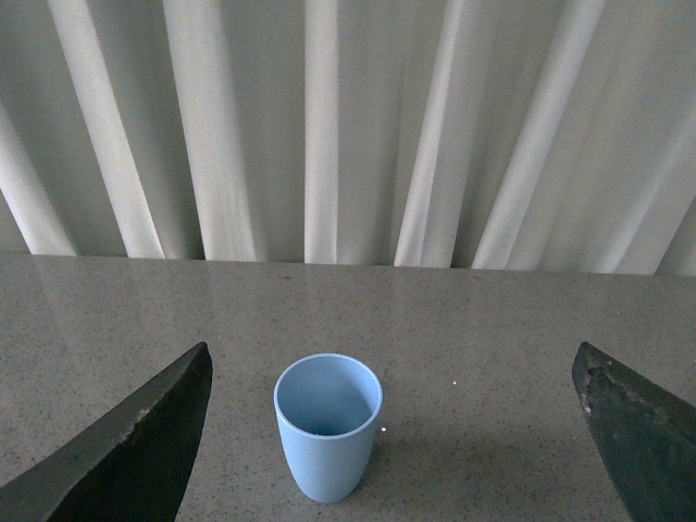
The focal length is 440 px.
Question: Is the target, the blue cup seen at 327,396, left or right of where the fingers are?
Answer: left

Question: Project the fingertip-to-blue cup seen at 327,396 vector onto the approach axis: how long is it in m? Digits only.
Answer: 0.190

